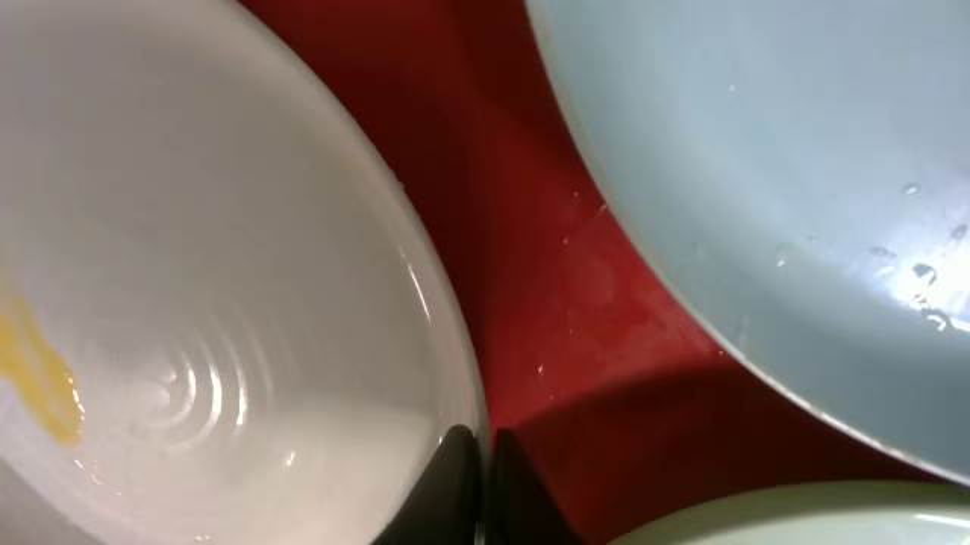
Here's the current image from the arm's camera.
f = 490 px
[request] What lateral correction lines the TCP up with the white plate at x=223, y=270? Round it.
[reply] 6 centimetres to the left
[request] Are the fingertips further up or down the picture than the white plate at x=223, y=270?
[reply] down
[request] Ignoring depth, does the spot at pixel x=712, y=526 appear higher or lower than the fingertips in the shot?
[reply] lower
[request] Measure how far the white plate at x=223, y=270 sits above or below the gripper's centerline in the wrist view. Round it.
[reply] 3 centimetres up
